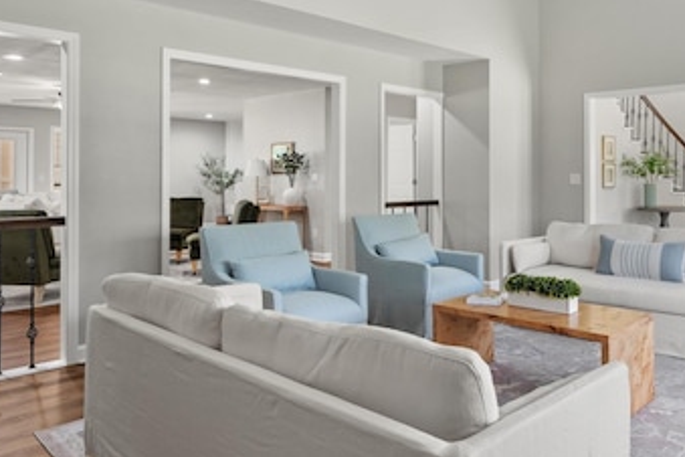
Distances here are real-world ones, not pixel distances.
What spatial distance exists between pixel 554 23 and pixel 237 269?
179 inches

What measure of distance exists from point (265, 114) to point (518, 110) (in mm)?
4793

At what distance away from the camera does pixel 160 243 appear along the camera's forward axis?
188 inches

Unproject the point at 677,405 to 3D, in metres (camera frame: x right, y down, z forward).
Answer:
(1.74, 0.93, 2.98)

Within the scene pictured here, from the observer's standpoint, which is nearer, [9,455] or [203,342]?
[203,342]

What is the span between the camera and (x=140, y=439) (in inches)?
91.7

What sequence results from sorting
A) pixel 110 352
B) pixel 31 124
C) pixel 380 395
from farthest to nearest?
pixel 31 124 → pixel 110 352 → pixel 380 395

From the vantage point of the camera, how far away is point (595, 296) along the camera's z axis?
4155mm

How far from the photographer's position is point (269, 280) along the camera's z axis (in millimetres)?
4081

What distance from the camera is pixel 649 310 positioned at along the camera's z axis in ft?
12.6

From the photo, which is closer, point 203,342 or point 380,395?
point 380,395

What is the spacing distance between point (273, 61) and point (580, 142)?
10.9 ft

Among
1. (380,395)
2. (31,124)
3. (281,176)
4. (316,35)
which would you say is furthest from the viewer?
(31,124)

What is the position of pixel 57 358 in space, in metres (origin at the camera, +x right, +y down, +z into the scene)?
(-1.82, 0.84, 4.53)

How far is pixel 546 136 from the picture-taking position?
6575mm

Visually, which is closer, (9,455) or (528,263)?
(9,455)

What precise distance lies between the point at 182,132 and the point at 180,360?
11.7m

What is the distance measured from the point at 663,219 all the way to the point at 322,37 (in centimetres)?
536

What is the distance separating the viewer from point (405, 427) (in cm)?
134

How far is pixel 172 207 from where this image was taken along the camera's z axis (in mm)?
8391

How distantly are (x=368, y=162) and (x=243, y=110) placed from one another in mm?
5223

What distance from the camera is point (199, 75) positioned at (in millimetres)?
7825

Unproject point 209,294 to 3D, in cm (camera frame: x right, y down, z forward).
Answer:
(-44, 22, 226)
